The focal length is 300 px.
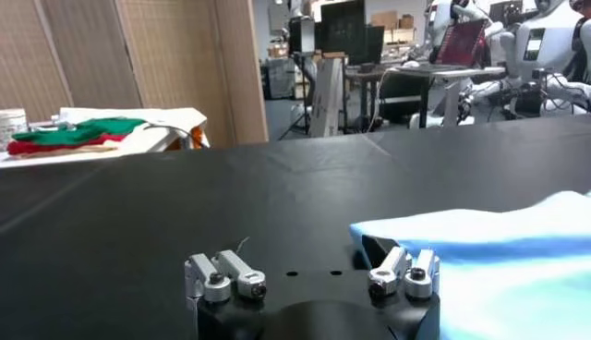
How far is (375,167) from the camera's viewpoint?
46.3 centimetres

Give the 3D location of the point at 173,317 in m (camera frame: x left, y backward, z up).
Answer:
(0.095, -0.232, -0.112)

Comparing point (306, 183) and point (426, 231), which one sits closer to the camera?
point (426, 231)

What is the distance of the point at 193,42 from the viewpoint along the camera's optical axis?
1767mm

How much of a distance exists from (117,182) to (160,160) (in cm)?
9.9

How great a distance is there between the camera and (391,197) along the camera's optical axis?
375 mm

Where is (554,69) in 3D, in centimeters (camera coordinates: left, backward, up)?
(-139.2, -162.3, 54.7)

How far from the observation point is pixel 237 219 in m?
0.358

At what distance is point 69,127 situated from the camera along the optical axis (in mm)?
727

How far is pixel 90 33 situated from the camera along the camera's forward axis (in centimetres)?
162.0

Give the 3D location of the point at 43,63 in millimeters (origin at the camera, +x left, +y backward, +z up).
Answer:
(1471, -1745, 625)

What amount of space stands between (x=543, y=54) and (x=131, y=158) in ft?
6.757

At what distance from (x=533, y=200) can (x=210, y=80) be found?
1.850 meters

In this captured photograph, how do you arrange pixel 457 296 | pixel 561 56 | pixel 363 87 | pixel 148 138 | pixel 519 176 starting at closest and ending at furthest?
1. pixel 457 296
2. pixel 519 176
3. pixel 148 138
4. pixel 561 56
5. pixel 363 87

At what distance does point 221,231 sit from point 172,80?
5.414ft

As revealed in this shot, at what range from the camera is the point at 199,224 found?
0.356 meters

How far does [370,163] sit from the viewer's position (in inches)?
18.87

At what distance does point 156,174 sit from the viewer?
517mm

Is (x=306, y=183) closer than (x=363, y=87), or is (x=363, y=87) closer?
(x=306, y=183)

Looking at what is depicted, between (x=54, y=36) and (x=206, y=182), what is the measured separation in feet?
6.387

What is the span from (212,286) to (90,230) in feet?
0.983

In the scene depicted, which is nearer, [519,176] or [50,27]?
[519,176]

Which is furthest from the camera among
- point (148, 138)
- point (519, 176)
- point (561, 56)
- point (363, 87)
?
point (363, 87)
